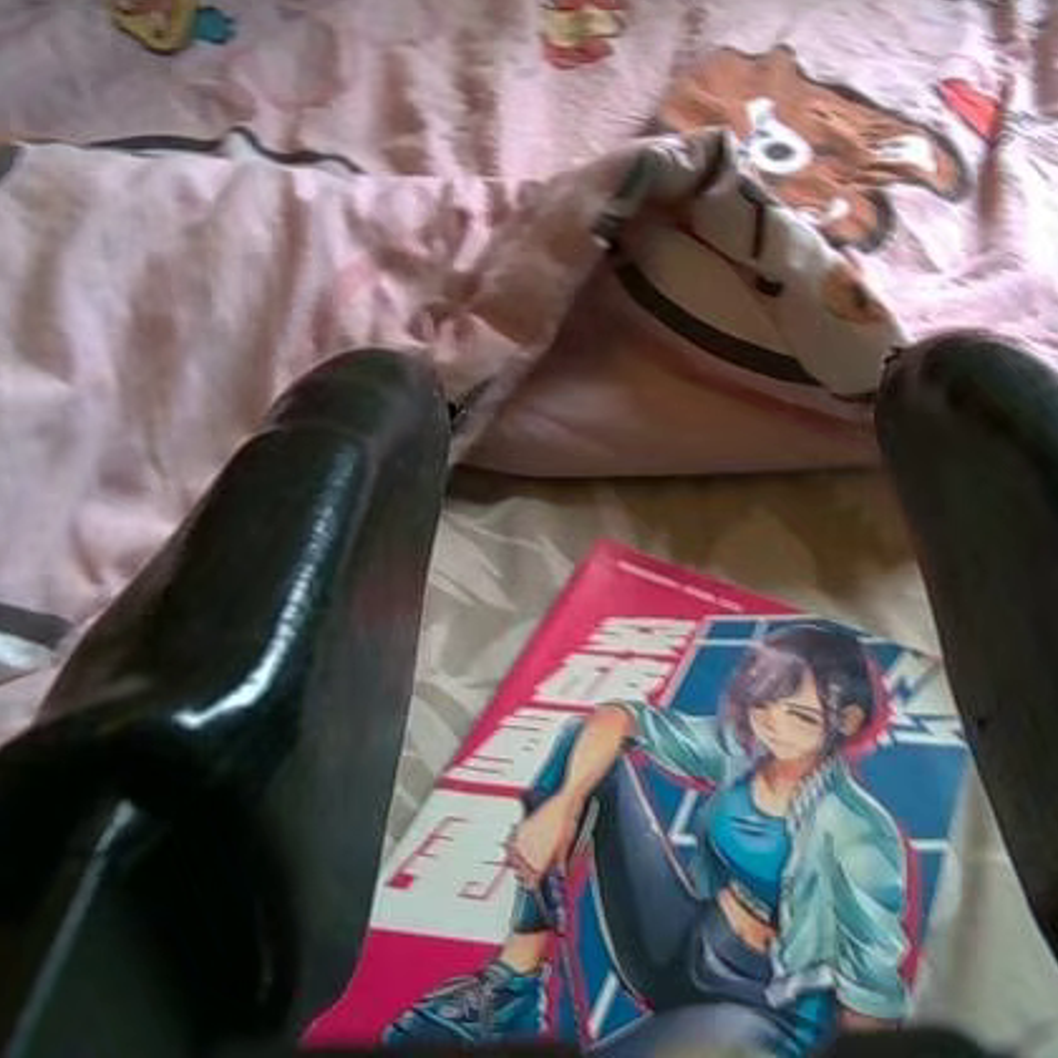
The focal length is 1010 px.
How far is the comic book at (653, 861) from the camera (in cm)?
28.7
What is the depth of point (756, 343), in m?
0.395
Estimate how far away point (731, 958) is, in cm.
27.0
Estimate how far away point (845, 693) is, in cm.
33.3
